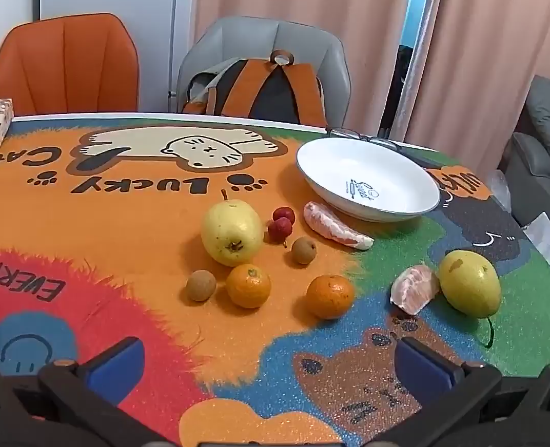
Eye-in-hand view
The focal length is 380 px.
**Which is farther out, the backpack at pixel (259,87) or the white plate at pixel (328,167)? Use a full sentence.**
Comparing the white plate at pixel (328,167) and the backpack at pixel (259,87), the more distant object is the backpack.

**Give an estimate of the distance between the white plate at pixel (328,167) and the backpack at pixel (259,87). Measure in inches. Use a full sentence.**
The backpack at pixel (259,87) lies at a distance from the white plate at pixel (328,167) of about 18.5 inches.

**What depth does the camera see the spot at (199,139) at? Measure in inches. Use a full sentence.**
The image puts the spot at (199,139) at a depth of 23.9 inches.

